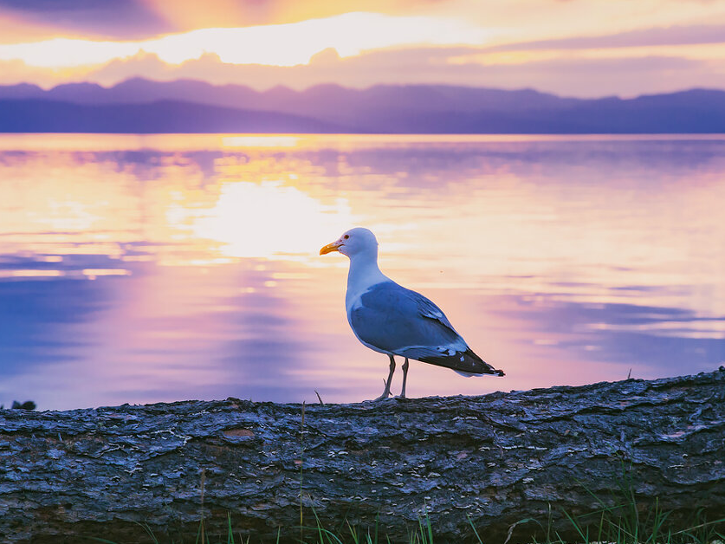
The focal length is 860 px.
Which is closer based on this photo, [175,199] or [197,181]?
[175,199]

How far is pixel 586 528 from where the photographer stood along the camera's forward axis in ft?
16.6

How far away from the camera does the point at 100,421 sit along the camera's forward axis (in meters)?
4.84

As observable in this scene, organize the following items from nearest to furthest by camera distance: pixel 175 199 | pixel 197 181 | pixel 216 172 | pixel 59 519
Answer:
1. pixel 59 519
2. pixel 175 199
3. pixel 197 181
4. pixel 216 172

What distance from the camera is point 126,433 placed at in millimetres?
4765

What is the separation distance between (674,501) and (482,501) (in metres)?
1.15

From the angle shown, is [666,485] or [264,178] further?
[264,178]

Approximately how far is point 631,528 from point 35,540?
3361 mm

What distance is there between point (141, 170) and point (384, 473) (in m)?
63.1

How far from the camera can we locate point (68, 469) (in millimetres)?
4552

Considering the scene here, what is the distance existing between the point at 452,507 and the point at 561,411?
931mm

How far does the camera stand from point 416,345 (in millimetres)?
5995

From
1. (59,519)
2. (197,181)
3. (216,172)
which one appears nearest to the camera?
(59,519)

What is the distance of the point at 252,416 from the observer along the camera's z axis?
4951 mm

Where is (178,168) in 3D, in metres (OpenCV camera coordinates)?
(-14.67, -8.23, 68.16)

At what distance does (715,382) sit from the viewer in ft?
17.8

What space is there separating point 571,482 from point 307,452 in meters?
1.51

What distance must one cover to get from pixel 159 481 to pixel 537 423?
86.8 inches

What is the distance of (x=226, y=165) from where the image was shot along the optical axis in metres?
76.8

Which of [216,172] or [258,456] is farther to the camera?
[216,172]

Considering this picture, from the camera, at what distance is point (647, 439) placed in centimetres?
513

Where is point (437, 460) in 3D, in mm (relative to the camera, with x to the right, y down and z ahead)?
(424, 1064, 4908)

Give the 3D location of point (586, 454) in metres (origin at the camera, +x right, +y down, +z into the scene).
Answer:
(1.29, 1.05, 5.04)
